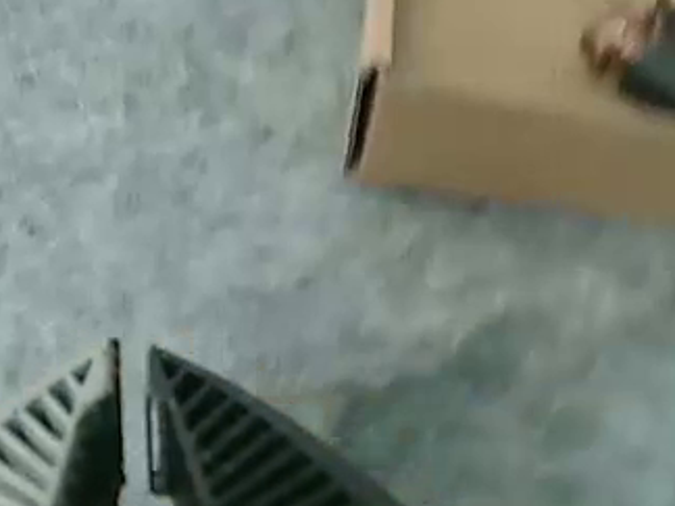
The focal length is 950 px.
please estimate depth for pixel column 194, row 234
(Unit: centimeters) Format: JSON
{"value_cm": 22}

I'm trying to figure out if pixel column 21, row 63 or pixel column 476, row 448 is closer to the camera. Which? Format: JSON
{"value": "pixel column 476, row 448"}

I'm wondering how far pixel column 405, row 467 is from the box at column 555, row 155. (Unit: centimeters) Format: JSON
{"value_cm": 7}

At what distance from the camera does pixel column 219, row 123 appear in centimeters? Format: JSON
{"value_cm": 23}

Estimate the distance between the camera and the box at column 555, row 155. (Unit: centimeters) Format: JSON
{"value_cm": 21}

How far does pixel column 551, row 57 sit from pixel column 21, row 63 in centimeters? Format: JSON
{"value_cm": 14}

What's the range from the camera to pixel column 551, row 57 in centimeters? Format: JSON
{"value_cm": 26}

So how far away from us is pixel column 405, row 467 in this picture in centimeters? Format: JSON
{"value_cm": 20}

